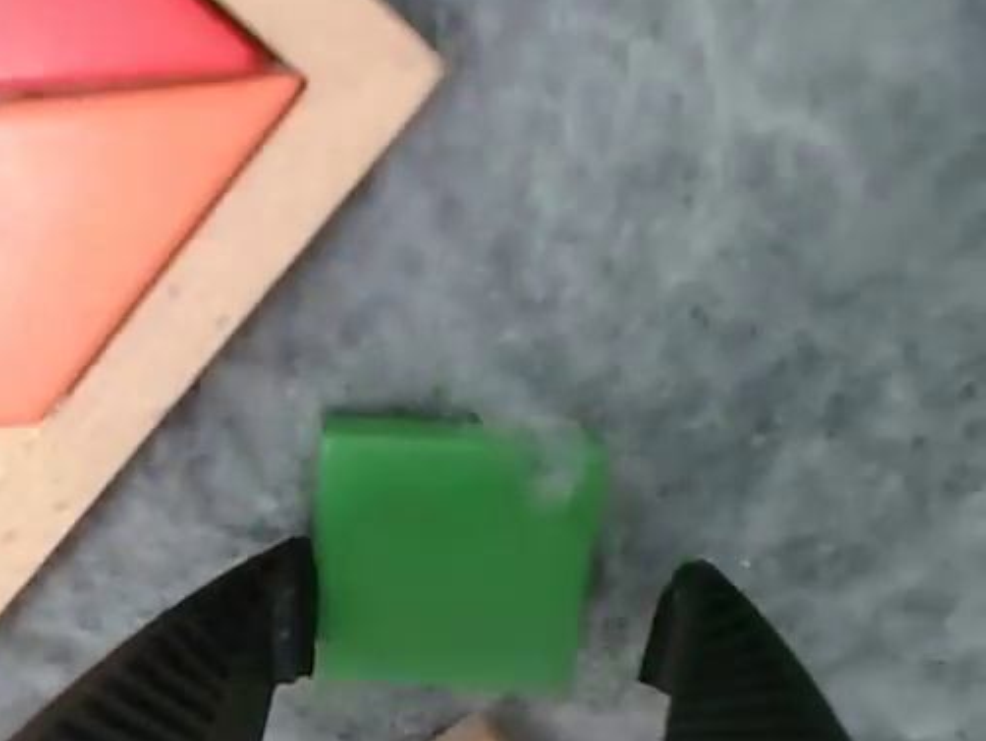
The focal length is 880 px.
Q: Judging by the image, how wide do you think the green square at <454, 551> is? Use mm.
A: ~36 millimetres.
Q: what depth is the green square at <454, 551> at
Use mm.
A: ~114 millimetres.
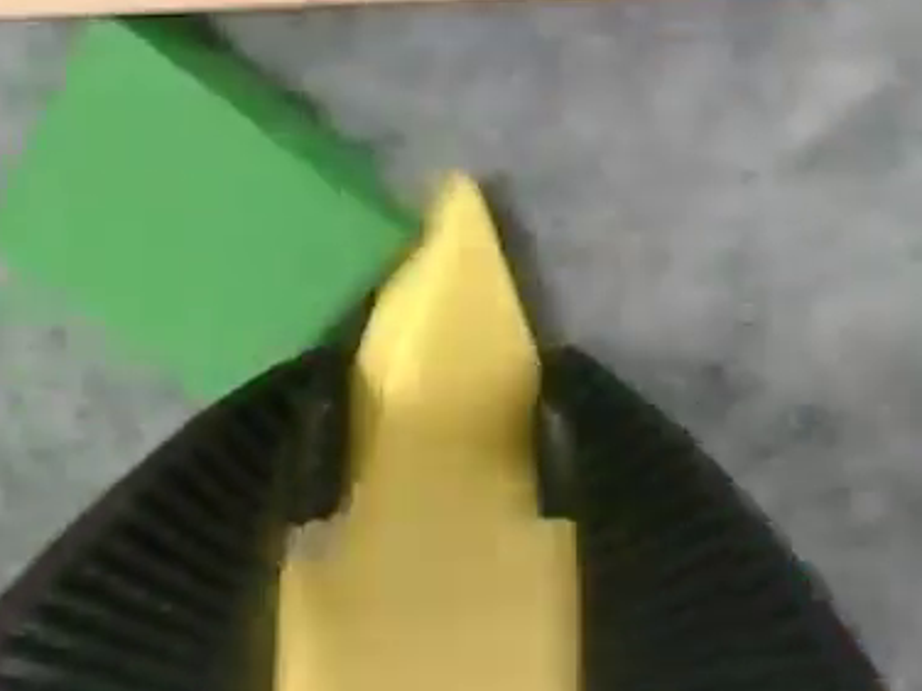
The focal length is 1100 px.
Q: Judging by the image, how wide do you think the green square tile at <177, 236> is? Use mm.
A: ~37 millimetres.
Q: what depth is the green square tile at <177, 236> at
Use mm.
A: ~119 millimetres.
